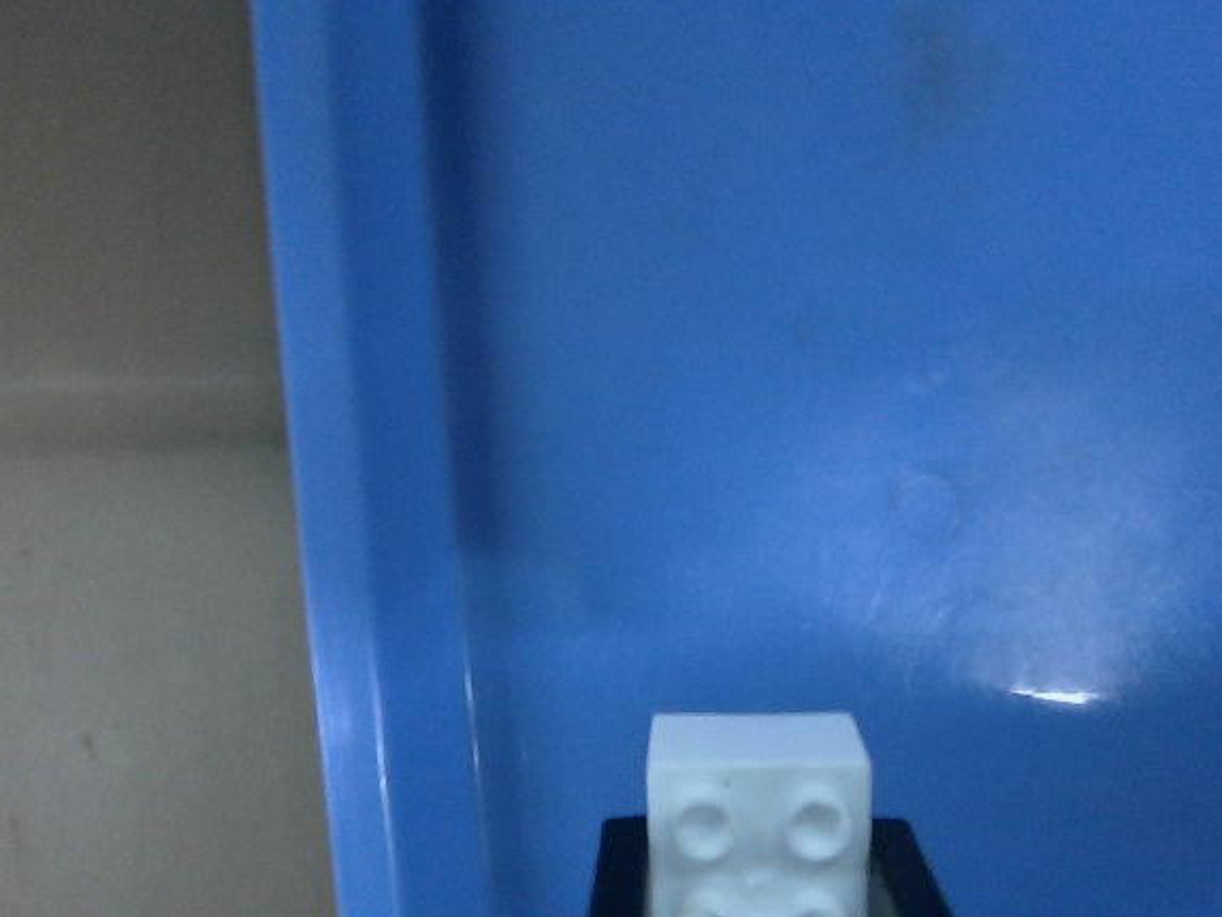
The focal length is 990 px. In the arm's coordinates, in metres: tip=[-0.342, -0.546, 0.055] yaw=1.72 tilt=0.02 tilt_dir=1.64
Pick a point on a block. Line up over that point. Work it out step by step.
Block: at (760, 798)
Going straight down, the gripper lands at: (764, 870)
Error right in the image ≈ -0.001 m
Error up in the image ≈ 0.017 m
Image right, in the arm's axes = (cos(yaw), sin(yaw)) = (cos(1.72), sin(1.72)) = (-0.149, 0.989)
Image up, in the arm's axes = (-sin(yaw), cos(yaw)) = (-0.989, -0.149)
Move = error right × image right + error up × image up = -0.001 × (-0.149, 0.989) + 0.017 × (-0.989, -0.149) = (-0.017, -0.004) m
Target = tip + move = (-0.342, -0.546) + (-0.017, -0.004) = (-0.359, -0.550) m
Length of the move = √((-0.017)² + (-0.004)²) = 0.017 m
Lined up before the move (within 0.02 m)? 0.017 < 0.02, so yes
